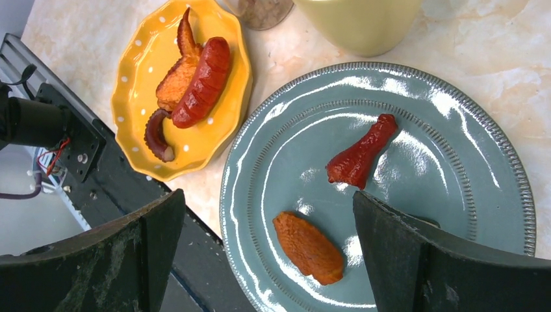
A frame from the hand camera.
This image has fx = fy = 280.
Which way does the grey-blue plate at column 448, row 175 travel if it's shoved inward, toward the photo's middle, right or left?
Options: left | right
left
What sign is the grey-blue plate at column 448, row 175's horizontal offset from centre if leftward counts as positive, negative or positive?
Options: negative | positive
negative
